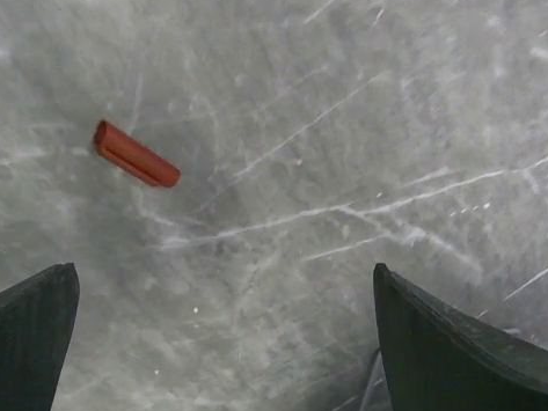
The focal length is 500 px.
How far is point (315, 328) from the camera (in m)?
0.323
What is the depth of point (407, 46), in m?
0.261
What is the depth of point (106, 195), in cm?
23.1
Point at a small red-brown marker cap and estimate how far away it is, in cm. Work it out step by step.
Pixel: (137, 155)
Edges: (95, 132), (174, 185)
Size in pixels = sqrt((174 - 95)^2 + (185 - 132)^2) = 95 px
Actual size: about 4.2 cm
Depth = focal length * actual size / size in pixels = 500 * 4.2 / 95 = 22.1 cm
